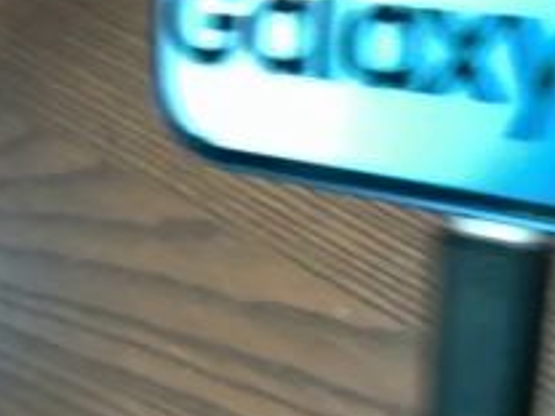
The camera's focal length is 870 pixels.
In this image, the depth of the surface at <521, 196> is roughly 7.0 cm.
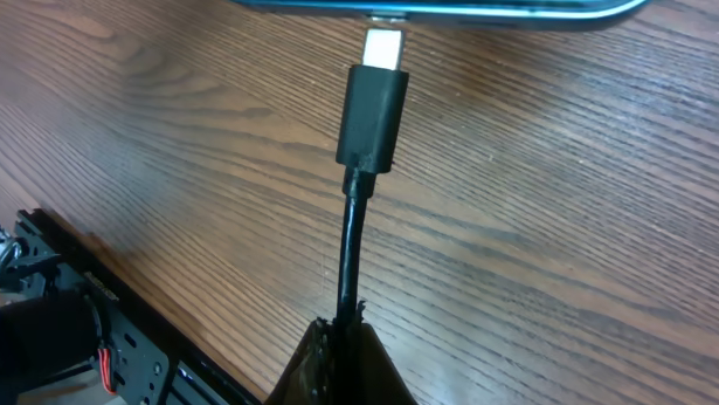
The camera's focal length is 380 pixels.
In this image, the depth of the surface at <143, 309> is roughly 32.5 cm.
